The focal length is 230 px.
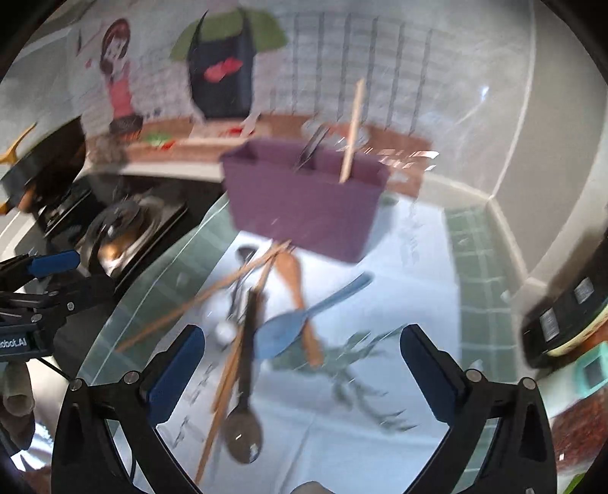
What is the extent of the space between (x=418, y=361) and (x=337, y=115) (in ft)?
1.233

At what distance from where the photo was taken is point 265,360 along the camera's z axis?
19.7 cm

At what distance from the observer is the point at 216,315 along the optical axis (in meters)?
0.225

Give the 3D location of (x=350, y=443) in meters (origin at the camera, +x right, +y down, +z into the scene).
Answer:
(0.038, 0.149, 0.142)

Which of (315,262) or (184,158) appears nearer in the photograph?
(315,262)

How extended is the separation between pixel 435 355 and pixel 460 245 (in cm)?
29.8

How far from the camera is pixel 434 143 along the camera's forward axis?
30.6cm

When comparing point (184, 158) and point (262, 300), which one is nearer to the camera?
point (262, 300)

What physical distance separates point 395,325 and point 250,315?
5.74 inches

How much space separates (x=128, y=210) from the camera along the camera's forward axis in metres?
0.301

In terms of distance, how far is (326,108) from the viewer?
12.95 inches

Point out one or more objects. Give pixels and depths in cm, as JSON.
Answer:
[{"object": "dark utensil handle", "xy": [312, 148], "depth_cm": 26.5}, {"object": "dark-handled spoon", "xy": [247, 380], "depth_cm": 17.4}, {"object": "blue spoon", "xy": [296, 327], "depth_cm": 20.5}, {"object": "purple utensil holder", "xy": [304, 205], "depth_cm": 23.9}, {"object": "wooden spoon", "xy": [296, 281], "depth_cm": 25.3}, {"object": "wooden chopstick", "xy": [353, 129], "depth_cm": 24.3}]

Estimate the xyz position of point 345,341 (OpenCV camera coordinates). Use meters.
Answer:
(0.041, 0.080, 0.211)

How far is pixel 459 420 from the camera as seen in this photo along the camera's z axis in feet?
0.144

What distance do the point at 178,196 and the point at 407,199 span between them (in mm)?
387

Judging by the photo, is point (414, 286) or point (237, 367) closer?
point (237, 367)

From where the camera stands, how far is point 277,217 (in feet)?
0.868

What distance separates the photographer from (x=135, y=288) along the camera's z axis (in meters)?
0.217
